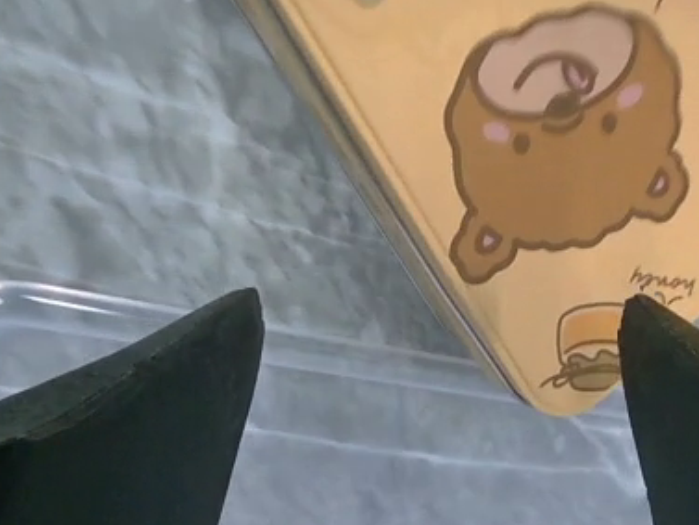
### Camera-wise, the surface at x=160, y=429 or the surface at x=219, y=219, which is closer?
The surface at x=160, y=429.

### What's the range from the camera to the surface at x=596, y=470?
12.5 inches.

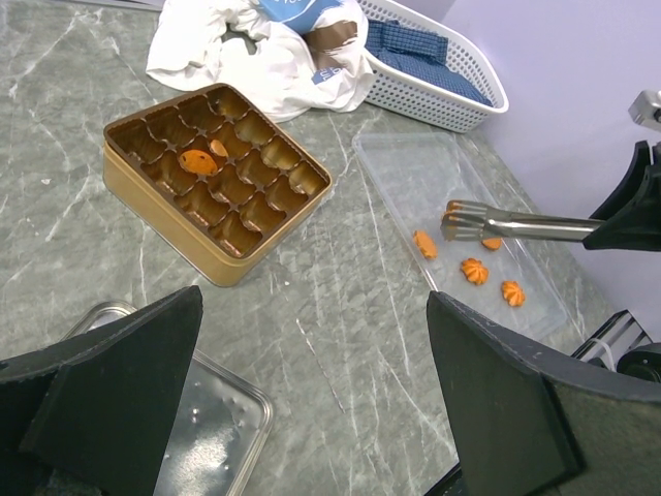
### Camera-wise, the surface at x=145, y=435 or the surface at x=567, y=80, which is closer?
The surface at x=145, y=435.

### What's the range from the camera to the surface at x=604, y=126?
27.8 inches.

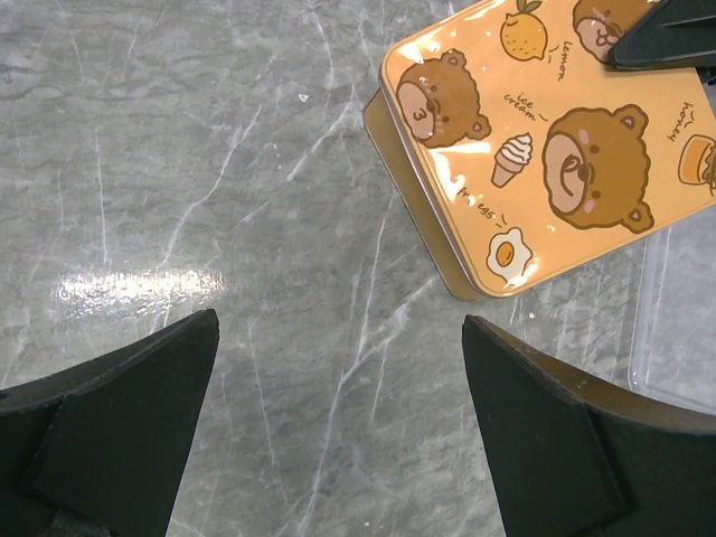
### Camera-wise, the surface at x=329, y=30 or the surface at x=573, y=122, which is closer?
The surface at x=573, y=122.

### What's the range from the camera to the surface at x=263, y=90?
12.6 inches.

